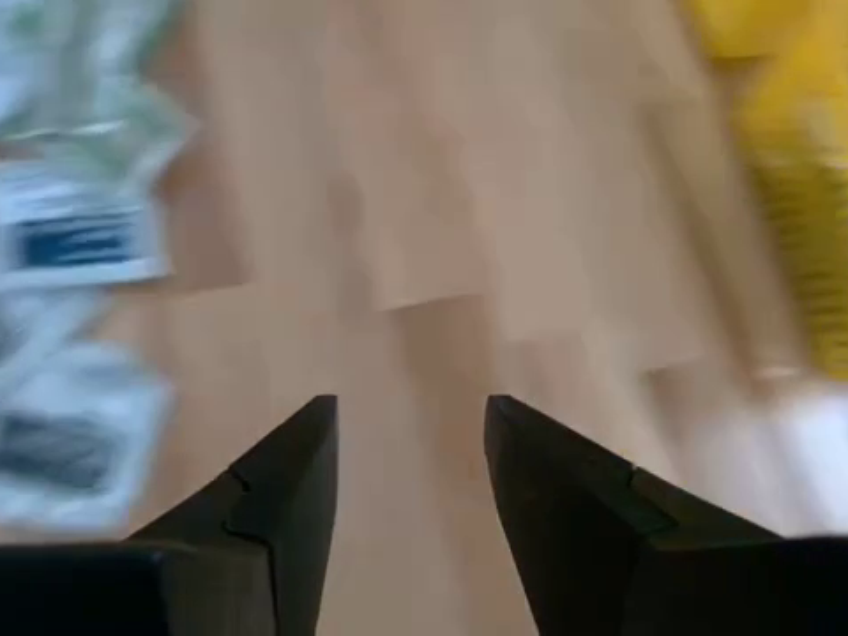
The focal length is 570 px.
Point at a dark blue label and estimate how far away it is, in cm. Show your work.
Location: (69, 241)
Edges: (18, 246), (131, 236)
Size in the image = sqrt((131 - 18)^2 + (246 - 236)^2) = 113 px
Actual size ≈ 3.4 cm
Depth = focal length * actual size / size in the image = 570 * 3.4 / 113 = 17.2 cm
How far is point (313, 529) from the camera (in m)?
0.080
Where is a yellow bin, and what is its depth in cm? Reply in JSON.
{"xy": [836, 204], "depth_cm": 21.9}
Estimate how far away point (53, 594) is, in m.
0.035
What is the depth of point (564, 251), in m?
0.226
